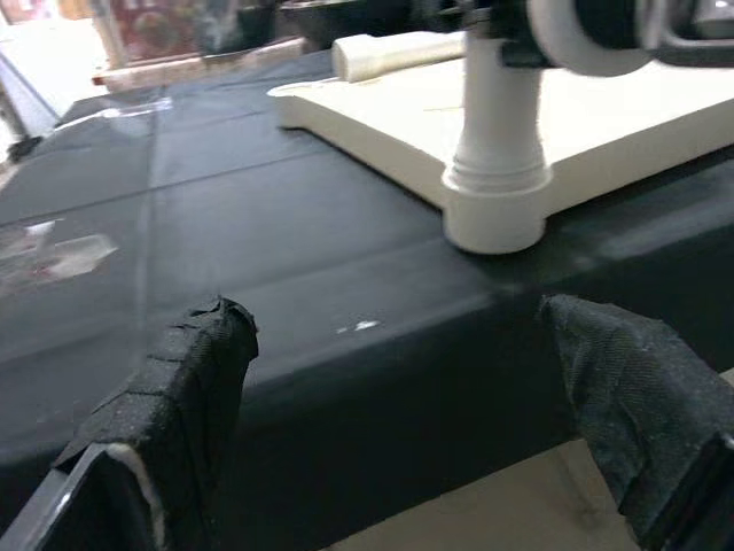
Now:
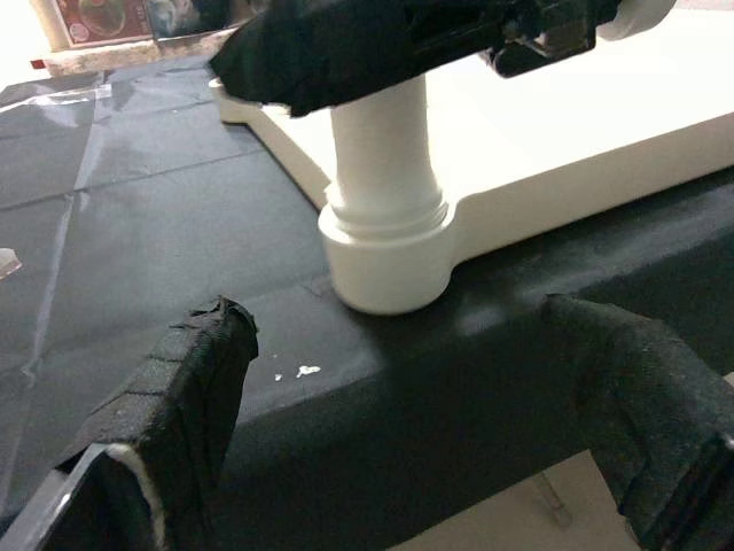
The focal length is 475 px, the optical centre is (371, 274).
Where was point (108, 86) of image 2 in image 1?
[168, 99]
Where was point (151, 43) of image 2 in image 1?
[199, 59]
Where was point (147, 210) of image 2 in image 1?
[216, 204]
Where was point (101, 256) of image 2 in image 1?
[181, 241]
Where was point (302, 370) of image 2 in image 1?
[360, 325]
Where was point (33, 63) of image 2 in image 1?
[94, 80]
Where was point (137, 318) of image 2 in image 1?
[219, 288]
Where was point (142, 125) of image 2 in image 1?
[202, 133]
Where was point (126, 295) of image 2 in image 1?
[208, 271]
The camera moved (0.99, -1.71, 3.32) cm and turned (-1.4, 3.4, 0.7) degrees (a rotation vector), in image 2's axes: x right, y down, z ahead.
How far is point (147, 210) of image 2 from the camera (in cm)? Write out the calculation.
In image 1: (216, 204)
Lens distortion: small
Corrected for the turn = (216, 204) rotated by (1.4, -3.4, -0.7) degrees = (183, 193)
Shift in x = 183 - 147 = 36 px
Pixels from centre = 183 - 371 = -188 px
Depth = (focal length * move right - pixels from centre * move ahead) / shift = (475 * 0.99 - (-188) * 3.32) / 36 = (470.25 - (-624.16)) / 36 = 1094.41 / 36 = 30.4 cm
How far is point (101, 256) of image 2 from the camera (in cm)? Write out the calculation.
In image 1: (181, 241)
Lens distortion: small
Corrected for the turn = (181, 241) rotated by (1.4, -3.4, -0.7) degrees = (147, 231)
Shift in x = 147 - 101 = 46 px
Pixels from centre = 147 - 371 = -224 px
Depth = (focal length * move right - pixels from centre * move ahead) / shift = (475 * 0.99 - (-224) * 3.32) / 46 = (470.25 - (-743.68)) / 46 = 1213.93 / 46 = 26.4 cm
